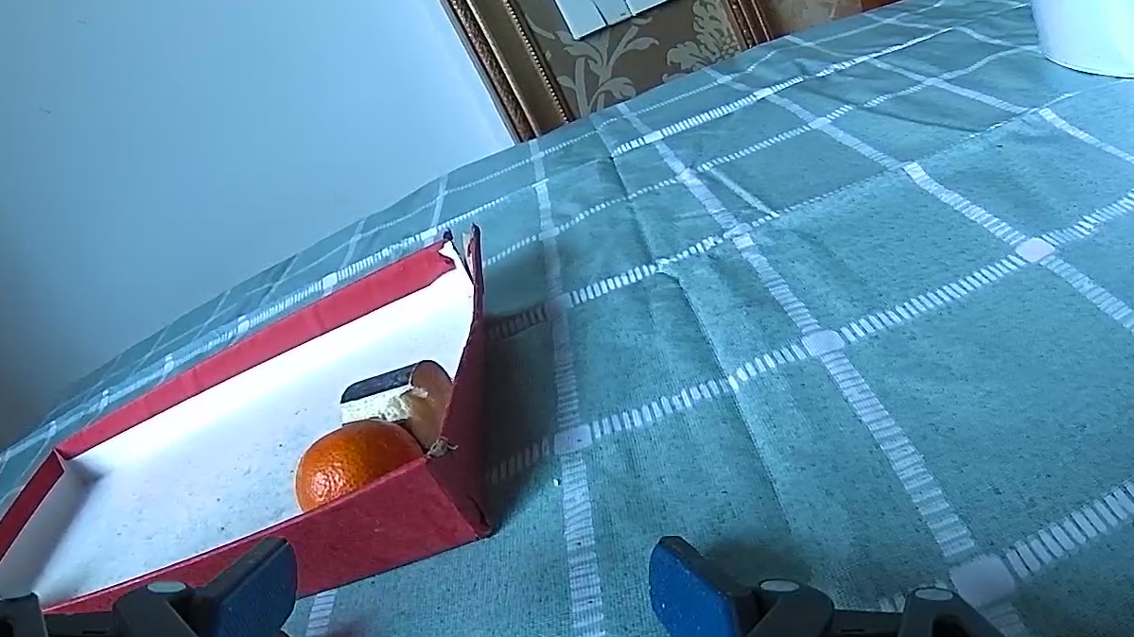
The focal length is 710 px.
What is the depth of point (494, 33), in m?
0.791
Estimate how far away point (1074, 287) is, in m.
0.161
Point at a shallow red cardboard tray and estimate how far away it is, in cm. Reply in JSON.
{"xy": [421, 510], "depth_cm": 20.4}
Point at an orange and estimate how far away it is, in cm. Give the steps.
Location: (352, 456)
Endpoints: (295, 485), (406, 429)
Span in pixels = √((406 - 295)² + (485 - 429)²) = 124 px
True span ≈ 4.0 cm
Distance from the camera = focal length × true span / span in pixels = 710 × 4.0 / 124 = 22.9 cm
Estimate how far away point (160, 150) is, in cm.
84.6
